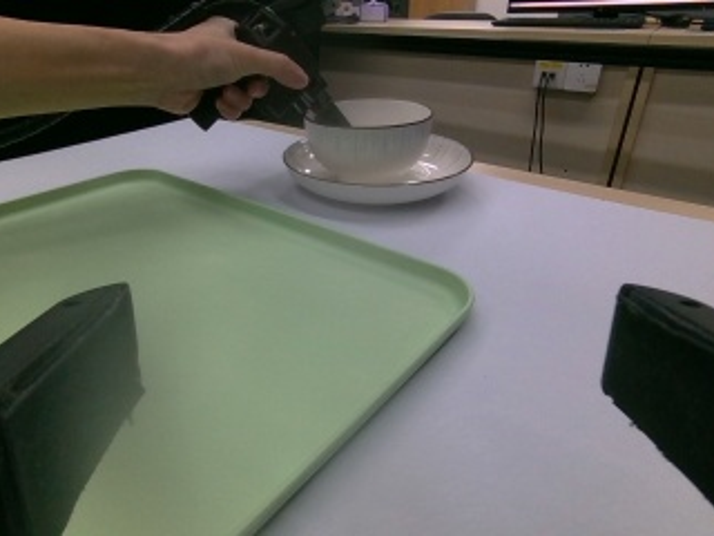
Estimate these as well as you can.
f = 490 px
Operator: Of the spot at pixel (x=514, y=34) and the spot at pixel (x=474, y=295), which sits deeper in the scene?
Robot: the spot at pixel (x=514, y=34)
Operator: Of the spot at pixel (x=474, y=376) and the spot at pixel (x=561, y=454), which sits deeper in the scene?
Robot: the spot at pixel (x=474, y=376)
Operator: Of the spot at pixel (x=291, y=313) and the spot at pixel (x=436, y=206), which sits deeper in the scene?
Robot: the spot at pixel (x=436, y=206)
Operator: What is the distance between the camera and the spot at pixel (x=43, y=369)?
Robot: around 5.9 cm
Operator: How distant is the spot at pixel (x=474, y=376) from the spot at pixel (x=291, y=313)?
Robot: around 10.6 cm
